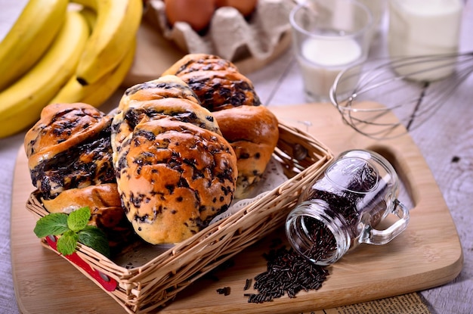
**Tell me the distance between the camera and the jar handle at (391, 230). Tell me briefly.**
I'd say 0.645m.

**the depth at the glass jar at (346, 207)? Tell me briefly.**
Maybe 0.643m.

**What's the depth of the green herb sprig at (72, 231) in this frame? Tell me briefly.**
Its depth is about 0.606m.

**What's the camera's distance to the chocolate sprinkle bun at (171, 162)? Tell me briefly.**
Maybe 0.598m.

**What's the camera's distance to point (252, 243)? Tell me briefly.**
Approximately 0.670m.

